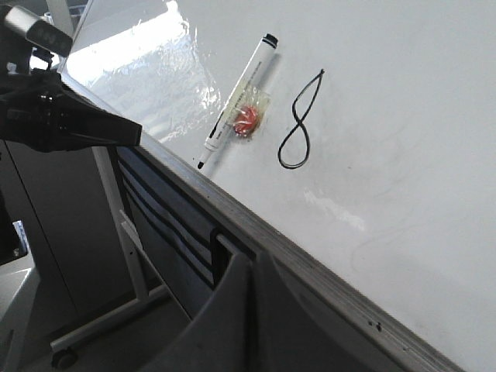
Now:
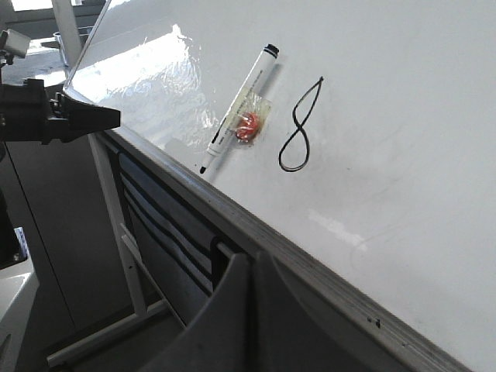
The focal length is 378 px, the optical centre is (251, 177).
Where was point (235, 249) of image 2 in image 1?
[234, 241]
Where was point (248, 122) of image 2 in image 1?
[246, 116]
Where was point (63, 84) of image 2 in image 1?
[56, 68]
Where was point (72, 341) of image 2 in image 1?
[75, 325]
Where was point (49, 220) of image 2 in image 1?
[49, 208]
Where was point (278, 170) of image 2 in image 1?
[278, 167]
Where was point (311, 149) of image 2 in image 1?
[311, 146]
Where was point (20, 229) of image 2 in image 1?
[19, 222]
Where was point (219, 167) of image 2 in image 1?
[217, 162]
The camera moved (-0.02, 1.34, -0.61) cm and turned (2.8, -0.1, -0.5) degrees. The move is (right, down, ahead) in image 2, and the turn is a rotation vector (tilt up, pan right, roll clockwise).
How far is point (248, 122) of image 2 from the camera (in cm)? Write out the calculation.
Match in image 1: (246, 116)
Lens distortion: small
Corrected for the turn = (246, 116) rotated by (-2.8, 0.1, 0.5) degrees = (247, 135)
Disparity in y = 135 - 122 = 13 px
Pixels from centre = 135 - 177 = -42 px
Depth = (focal length × move down - pixels from centre × move ahead) / disparity = (378 × 1.34 - (-42) × (-0.61)) / 13 = (506.52 - 25.62) / 13 = 480.9 / 13 = 37.0 cm
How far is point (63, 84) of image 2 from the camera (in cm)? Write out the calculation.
Match in image 1: (56, 68)
Lens distortion: small
Corrected for the turn = (56, 68) rotated by (-2.8, 0.1, 0.5) degrees = (60, 86)
Disparity in x = 60 - 63 = -3 px, too small to triangulate
Depth ≈ 89.8 cm
